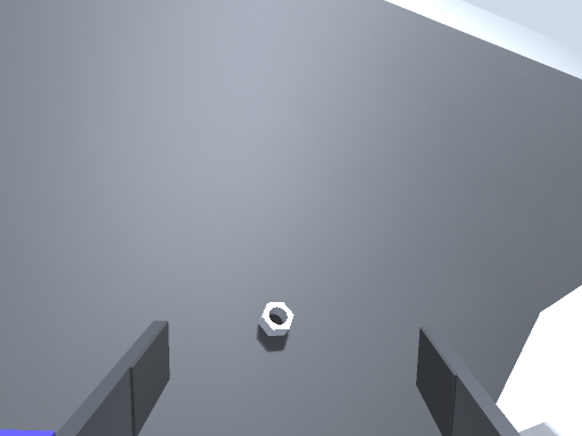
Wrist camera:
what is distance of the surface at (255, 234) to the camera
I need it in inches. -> 8.8in
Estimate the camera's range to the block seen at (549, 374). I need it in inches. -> 7.1in
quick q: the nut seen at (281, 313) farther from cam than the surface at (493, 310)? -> No
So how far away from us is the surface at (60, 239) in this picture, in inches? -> 7.3in
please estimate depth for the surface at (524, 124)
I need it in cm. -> 42.8cm
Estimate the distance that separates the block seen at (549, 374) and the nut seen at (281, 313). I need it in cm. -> 11.7cm
